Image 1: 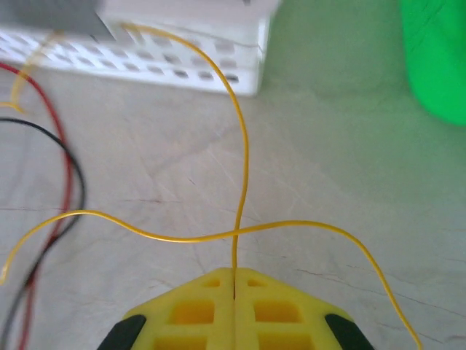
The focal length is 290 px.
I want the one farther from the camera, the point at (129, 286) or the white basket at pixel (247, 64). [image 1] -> The point at (129, 286)
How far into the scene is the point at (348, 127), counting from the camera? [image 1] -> 170 millimetres
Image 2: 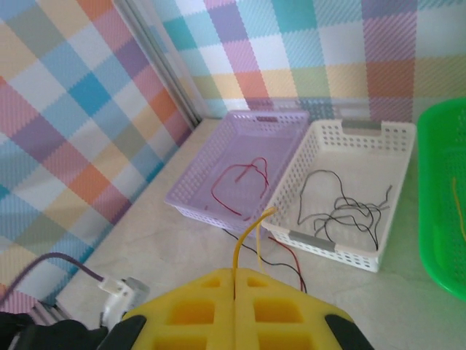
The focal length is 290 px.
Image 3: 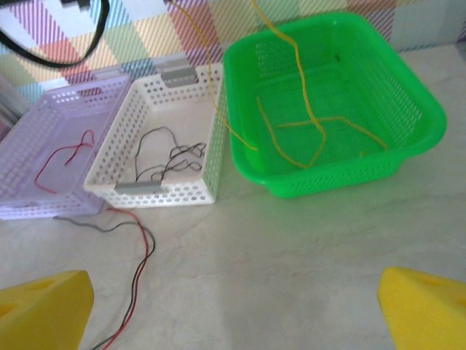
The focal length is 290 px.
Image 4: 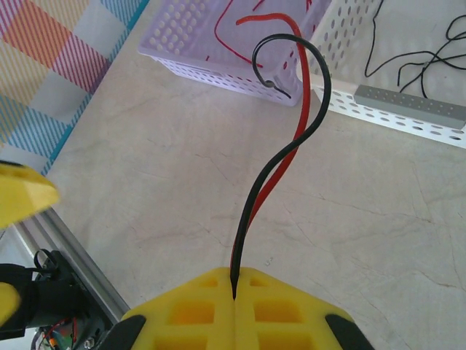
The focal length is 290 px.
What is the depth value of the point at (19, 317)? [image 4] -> 349 millimetres
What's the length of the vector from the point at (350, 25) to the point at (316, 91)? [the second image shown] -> 178 millimetres
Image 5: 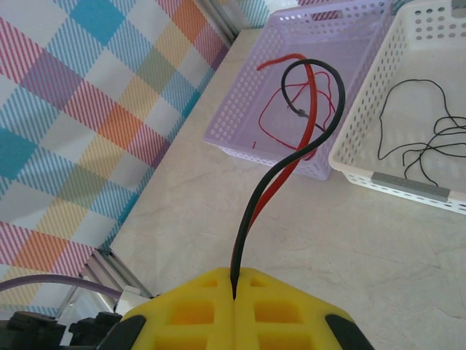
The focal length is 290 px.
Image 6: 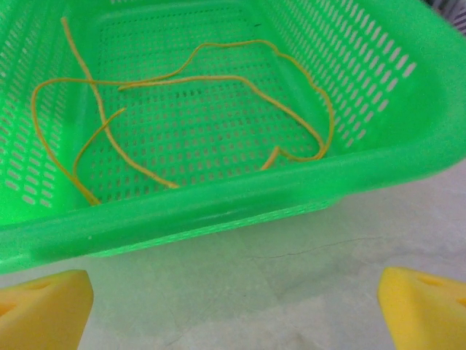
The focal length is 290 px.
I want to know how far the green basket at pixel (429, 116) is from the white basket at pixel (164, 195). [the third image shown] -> 378 millimetres
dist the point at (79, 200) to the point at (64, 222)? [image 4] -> 52 millimetres
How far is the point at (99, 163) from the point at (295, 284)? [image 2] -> 625 millimetres
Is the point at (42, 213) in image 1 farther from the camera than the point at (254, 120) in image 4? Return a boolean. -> False
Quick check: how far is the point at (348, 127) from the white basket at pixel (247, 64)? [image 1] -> 75 millimetres
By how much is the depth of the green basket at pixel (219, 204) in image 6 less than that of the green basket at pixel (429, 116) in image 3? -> 253 millimetres
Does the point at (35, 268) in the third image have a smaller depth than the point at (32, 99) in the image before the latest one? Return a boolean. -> True
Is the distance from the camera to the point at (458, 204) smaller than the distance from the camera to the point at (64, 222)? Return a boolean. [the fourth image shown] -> True
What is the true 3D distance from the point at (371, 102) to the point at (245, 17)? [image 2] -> 349 millimetres
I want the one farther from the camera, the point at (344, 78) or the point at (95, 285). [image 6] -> The point at (344, 78)
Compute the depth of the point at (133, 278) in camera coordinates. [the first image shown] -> 165 millimetres
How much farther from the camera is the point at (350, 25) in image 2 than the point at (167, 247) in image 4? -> 161 millimetres
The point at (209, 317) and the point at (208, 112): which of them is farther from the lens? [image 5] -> The point at (208, 112)
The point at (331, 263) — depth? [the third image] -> 364 millimetres
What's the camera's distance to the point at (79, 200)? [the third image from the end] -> 521 millimetres
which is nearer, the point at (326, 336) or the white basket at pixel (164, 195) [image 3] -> The point at (326, 336)
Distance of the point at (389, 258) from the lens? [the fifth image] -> 377 millimetres
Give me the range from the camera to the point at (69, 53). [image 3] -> 692 millimetres
